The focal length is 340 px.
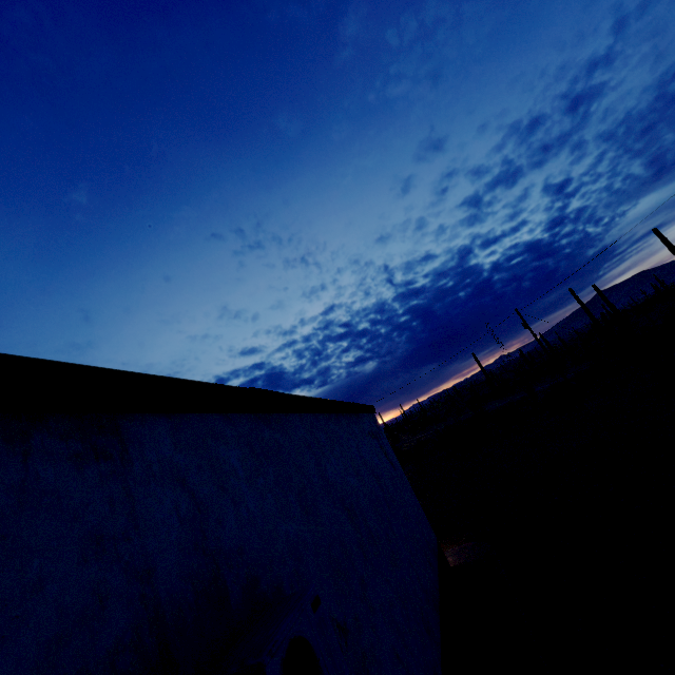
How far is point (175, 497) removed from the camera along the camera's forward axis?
2.14m

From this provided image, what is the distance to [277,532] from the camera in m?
2.95

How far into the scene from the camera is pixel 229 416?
3.18m

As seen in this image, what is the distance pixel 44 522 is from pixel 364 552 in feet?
13.1

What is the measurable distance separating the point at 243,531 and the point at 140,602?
0.96 m

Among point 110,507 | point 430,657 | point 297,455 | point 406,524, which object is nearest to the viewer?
point 110,507

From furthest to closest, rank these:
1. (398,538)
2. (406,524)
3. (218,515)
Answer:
(406,524), (398,538), (218,515)

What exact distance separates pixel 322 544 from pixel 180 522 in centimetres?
197

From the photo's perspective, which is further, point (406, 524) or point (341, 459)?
point (406, 524)

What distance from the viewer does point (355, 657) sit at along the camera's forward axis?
307 centimetres

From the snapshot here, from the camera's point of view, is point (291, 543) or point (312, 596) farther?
point (291, 543)

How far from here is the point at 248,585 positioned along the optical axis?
233cm

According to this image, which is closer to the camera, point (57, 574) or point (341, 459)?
point (57, 574)

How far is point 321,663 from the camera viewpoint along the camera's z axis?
1942mm

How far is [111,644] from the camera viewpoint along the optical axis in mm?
1447

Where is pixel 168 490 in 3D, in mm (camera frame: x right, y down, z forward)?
(-1063, 964, 2119)

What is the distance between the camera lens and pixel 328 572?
3.39m

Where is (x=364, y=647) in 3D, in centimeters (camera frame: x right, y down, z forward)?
(26, 301, 329)

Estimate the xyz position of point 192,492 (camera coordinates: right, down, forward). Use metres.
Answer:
(-0.99, 1.05, 2.29)

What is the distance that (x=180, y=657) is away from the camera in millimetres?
1682

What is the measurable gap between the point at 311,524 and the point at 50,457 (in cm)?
265

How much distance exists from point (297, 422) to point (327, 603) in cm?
207

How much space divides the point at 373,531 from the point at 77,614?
15.0 ft
